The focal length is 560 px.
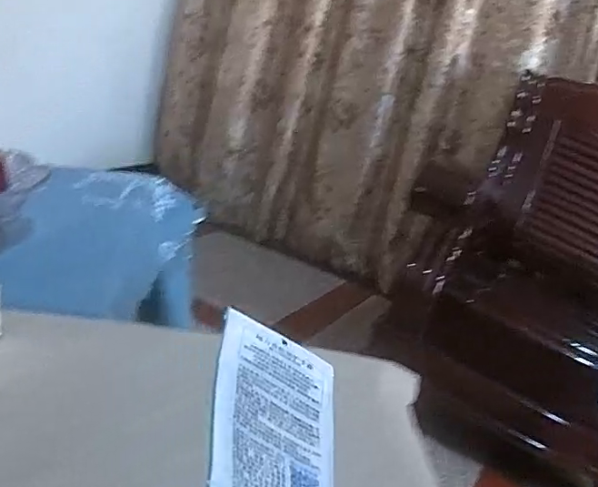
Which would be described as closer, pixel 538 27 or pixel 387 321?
pixel 387 321

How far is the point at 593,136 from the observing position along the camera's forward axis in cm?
157.7

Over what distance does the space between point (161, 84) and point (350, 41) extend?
0.974 m

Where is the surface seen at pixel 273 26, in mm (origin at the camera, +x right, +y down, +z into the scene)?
(-90, -887, 2142)

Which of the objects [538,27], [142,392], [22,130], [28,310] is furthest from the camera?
[22,130]

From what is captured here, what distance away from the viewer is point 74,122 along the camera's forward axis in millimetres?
2146

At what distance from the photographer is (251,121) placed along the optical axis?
2260 millimetres

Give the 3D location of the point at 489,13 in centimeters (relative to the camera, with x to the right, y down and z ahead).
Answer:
(65.8, -85.0, 178.3)

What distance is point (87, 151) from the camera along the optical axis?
89.40 inches

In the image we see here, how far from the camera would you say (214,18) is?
2286 mm

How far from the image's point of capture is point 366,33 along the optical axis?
78.33 inches

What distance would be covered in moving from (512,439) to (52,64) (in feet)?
6.504

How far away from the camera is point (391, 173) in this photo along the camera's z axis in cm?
203.1

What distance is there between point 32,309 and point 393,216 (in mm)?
1678

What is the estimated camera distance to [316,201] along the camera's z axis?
2188mm

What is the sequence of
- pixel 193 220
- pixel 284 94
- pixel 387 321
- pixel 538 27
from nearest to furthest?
pixel 193 220 < pixel 387 321 < pixel 538 27 < pixel 284 94

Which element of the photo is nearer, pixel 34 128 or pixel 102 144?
pixel 34 128

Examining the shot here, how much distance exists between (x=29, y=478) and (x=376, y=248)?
1.867m

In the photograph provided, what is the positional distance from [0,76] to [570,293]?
201.6 cm

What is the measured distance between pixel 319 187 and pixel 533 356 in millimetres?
1227

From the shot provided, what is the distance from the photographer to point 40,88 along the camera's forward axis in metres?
1.926

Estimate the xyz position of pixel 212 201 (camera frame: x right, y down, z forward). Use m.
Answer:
(-0.366, -0.186, 2.386)

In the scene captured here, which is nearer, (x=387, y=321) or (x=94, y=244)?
(x=94, y=244)
